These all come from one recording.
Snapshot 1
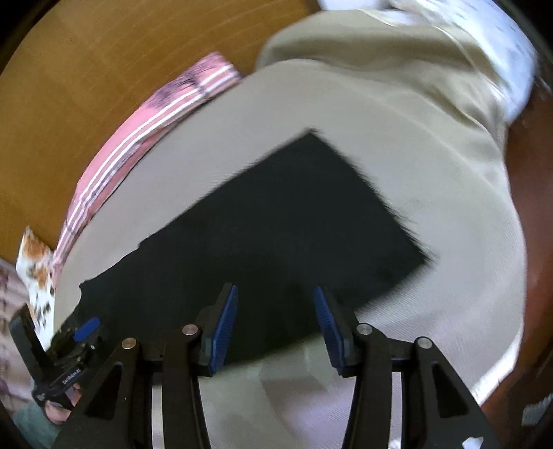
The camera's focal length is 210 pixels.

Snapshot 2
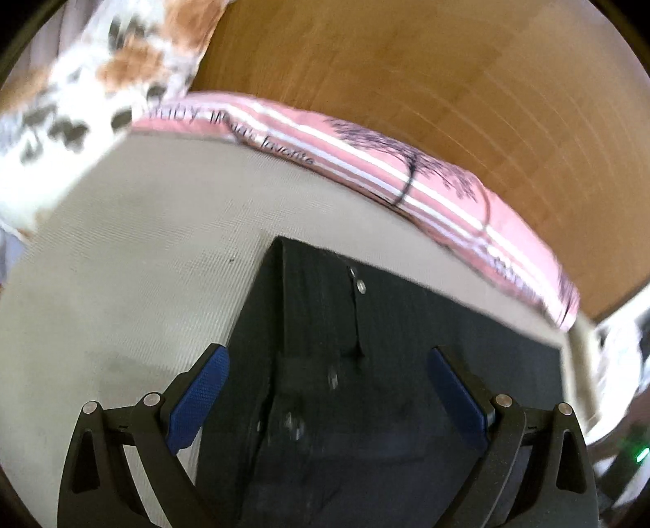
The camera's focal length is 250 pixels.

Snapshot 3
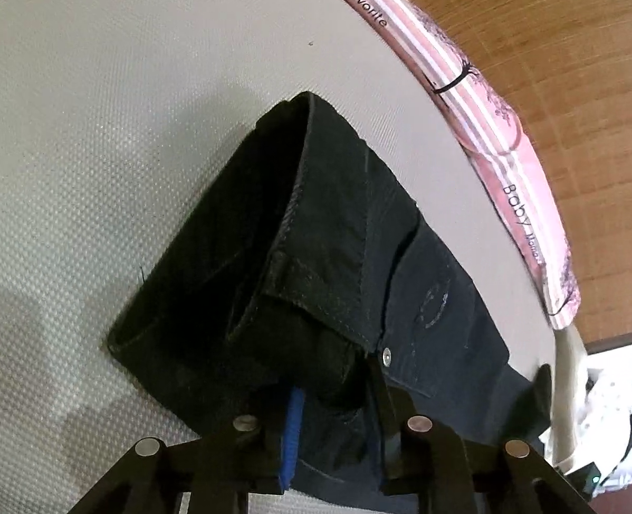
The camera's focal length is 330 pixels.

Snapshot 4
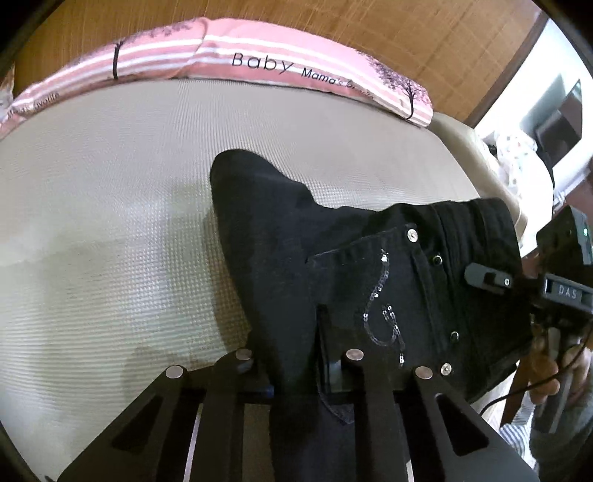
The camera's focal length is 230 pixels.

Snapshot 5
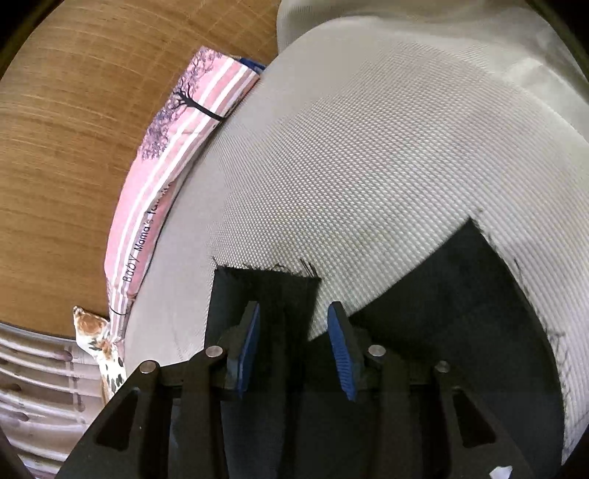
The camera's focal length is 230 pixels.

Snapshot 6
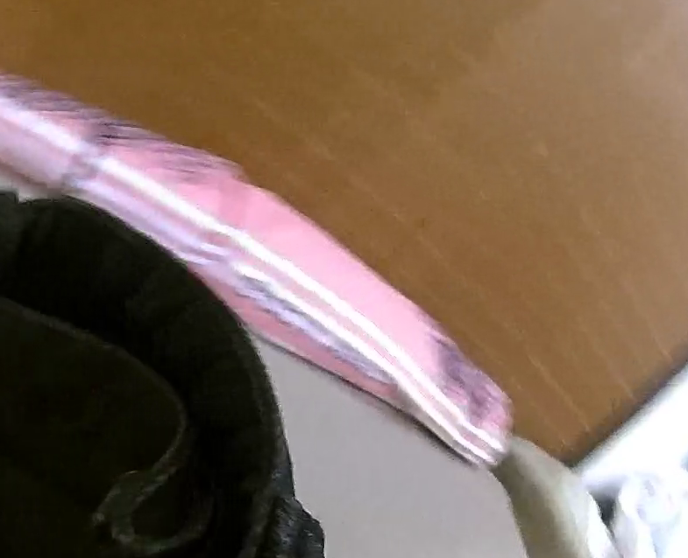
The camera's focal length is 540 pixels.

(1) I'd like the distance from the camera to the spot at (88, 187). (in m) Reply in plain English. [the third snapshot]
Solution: The spot at (88, 187) sits about 0.130 metres away.
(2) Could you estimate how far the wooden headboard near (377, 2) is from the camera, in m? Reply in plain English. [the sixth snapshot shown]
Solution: Around 0.561 metres.
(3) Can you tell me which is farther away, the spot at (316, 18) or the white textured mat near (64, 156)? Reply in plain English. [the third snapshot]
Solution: The spot at (316, 18) is the farther one.
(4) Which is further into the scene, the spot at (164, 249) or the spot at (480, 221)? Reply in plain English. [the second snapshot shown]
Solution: Probably the spot at (480, 221).
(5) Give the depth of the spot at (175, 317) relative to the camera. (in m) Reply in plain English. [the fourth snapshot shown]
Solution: That's 0.131 metres.
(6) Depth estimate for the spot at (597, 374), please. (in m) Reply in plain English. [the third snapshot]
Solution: I'd say 0.866 metres.
